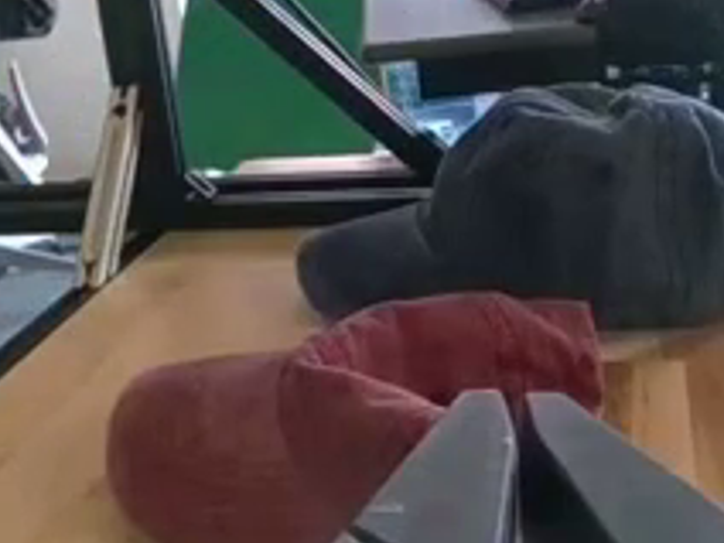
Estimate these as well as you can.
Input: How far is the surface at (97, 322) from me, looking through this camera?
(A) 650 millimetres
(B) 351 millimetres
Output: A
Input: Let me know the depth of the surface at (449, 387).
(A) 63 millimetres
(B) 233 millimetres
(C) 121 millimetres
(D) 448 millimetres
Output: D
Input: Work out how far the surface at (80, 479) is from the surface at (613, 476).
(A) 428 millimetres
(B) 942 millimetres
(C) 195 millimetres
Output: A
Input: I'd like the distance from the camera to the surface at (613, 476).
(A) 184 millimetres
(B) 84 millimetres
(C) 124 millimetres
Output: B
